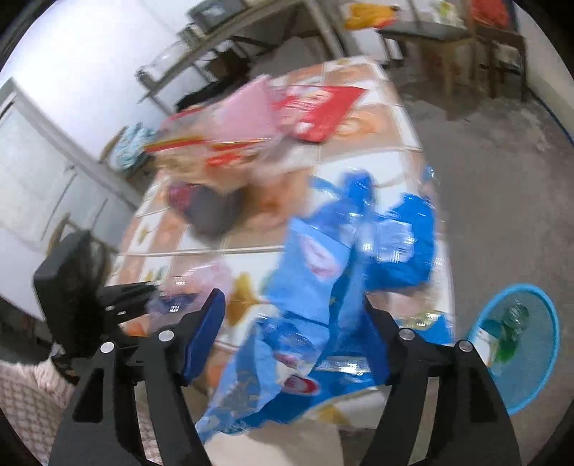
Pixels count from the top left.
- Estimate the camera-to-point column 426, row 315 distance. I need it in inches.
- 4.2 inches
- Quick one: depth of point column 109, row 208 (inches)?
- 56.4 inches
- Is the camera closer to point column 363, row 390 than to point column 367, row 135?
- Yep
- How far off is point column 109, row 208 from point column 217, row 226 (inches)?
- 73.5 inches
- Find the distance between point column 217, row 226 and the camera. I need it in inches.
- 9.6 inches
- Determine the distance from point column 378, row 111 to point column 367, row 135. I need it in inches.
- 2.0 inches
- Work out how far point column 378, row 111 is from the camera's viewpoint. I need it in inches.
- 8.6 inches
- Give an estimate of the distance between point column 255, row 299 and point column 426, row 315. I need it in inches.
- 5.1 inches
